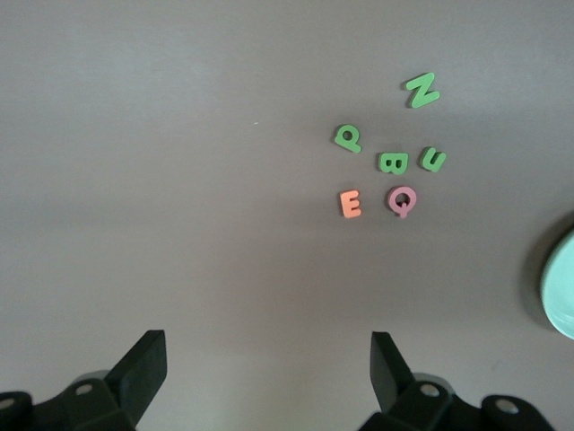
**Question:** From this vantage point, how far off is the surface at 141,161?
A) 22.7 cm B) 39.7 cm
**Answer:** B

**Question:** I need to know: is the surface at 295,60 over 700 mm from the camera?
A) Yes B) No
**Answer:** B

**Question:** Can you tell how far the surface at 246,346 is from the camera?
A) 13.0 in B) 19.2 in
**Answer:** B

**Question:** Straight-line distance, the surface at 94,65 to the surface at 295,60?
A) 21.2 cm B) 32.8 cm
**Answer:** A

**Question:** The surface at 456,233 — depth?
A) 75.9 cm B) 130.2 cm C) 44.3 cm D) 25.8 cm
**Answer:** C

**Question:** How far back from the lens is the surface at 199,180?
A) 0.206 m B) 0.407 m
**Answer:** B

